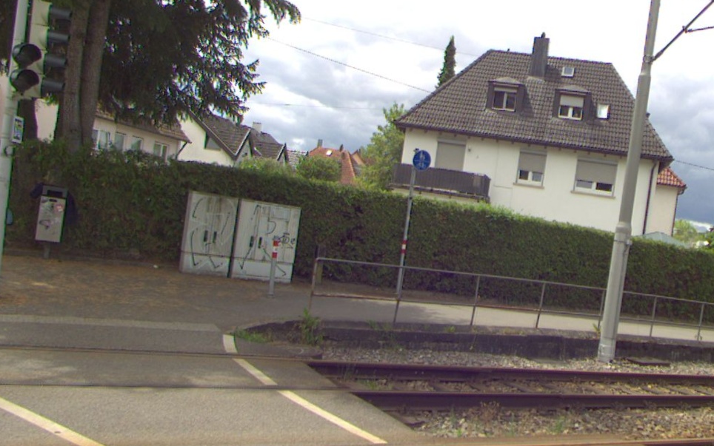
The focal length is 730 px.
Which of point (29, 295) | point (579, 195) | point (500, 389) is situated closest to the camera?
point (500, 389)

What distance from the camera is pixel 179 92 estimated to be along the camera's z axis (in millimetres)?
15212

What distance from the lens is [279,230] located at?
1406 centimetres

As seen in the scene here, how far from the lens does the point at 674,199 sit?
4365 centimetres

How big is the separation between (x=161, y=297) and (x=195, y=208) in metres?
2.58

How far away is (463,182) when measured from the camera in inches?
1196

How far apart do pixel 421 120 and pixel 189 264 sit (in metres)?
21.0

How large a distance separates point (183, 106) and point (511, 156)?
19.3 m

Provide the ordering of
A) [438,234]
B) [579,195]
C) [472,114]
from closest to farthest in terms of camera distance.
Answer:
[438,234], [579,195], [472,114]

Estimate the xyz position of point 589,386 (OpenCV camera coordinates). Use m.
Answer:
(3.40, 2.32, 10.26)

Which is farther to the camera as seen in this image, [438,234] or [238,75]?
[438,234]

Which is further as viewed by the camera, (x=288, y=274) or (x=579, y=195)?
(x=579, y=195)

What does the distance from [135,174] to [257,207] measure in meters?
2.09

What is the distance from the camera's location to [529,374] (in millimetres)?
10103

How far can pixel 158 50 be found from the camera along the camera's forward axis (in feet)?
51.6

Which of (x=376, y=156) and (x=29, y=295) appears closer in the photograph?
(x=29, y=295)

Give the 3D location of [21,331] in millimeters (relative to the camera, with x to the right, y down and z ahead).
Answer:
(-3406, 1096, 8241)

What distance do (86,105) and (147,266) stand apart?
285cm

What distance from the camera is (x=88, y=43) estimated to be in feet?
44.4

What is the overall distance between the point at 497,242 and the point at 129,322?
9107 millimetres

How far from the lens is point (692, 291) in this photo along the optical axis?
63.3 feet

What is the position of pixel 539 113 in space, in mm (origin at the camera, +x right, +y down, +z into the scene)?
(8324, -4825, 32639)

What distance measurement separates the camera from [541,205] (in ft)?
103
